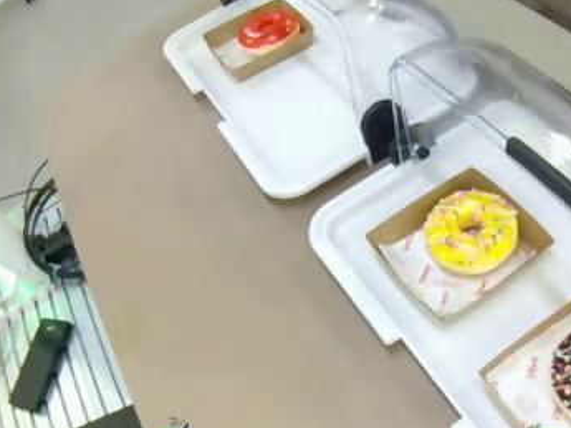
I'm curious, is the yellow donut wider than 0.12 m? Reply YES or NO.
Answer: NO
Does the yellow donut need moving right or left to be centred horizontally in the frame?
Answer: left
